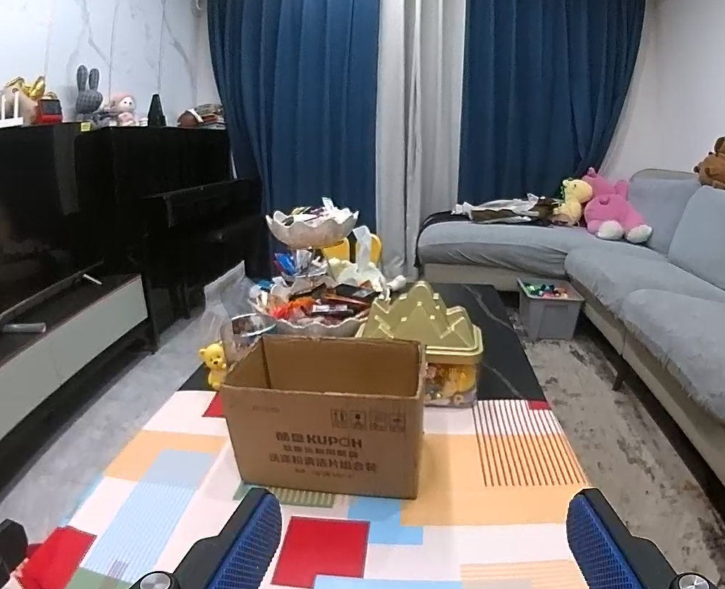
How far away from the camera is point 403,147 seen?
2.860 meters

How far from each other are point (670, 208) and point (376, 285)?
2041mm

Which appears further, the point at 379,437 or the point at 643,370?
the point at 643,370

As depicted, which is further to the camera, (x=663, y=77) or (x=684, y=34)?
(x=663, y=77)

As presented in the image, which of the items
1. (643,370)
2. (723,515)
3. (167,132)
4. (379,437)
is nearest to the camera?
(379,437)

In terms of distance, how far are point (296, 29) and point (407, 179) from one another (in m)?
1.364

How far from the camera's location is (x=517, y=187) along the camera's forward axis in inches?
113.56

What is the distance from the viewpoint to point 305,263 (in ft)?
4.364

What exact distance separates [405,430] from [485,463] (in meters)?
0.174

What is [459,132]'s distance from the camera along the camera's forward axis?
283.3 centimetres

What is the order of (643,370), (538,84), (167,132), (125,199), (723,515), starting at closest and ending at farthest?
(723,515) < (643,370) < (125,199) < (167,132) < (538,84)

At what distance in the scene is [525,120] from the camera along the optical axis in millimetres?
2758

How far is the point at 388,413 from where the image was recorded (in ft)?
1.534

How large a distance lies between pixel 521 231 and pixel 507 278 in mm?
283

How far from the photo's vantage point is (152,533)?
452 mm

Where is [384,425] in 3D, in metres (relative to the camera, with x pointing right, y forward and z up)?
(0.023, 0.473, -0.143)

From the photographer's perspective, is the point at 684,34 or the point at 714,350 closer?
the point at 714,350

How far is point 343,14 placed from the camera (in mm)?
2649

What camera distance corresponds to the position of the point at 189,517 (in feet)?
1.585

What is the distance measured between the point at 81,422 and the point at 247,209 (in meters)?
1.796

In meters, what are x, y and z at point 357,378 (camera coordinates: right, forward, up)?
(-0.008, 0.627, -0.120)

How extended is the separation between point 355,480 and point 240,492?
0.159 m

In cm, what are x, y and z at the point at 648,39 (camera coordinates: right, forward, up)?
(196.2, 238.9, 201.8)
